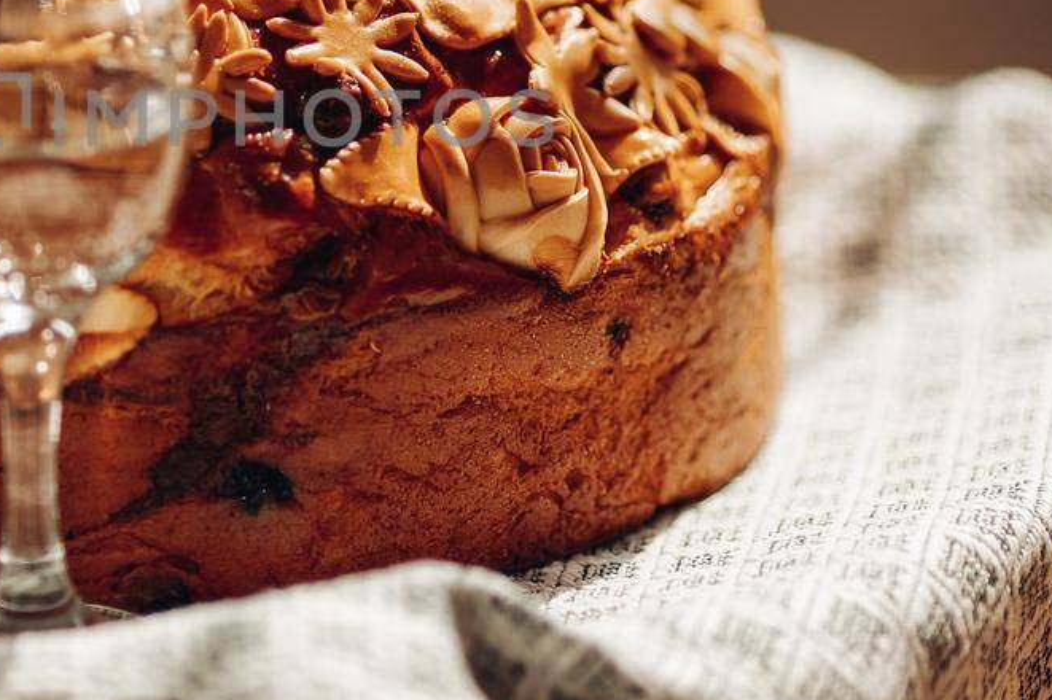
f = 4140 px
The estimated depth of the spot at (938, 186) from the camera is 0.875 metres.
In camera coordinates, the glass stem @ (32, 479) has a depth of 0.652 metres.
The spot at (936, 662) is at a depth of 0.659 metres.
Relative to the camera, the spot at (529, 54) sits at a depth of 0.702 metres.
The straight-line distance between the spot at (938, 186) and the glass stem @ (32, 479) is 0.291 metres.
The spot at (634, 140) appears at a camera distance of 0.717 metres.
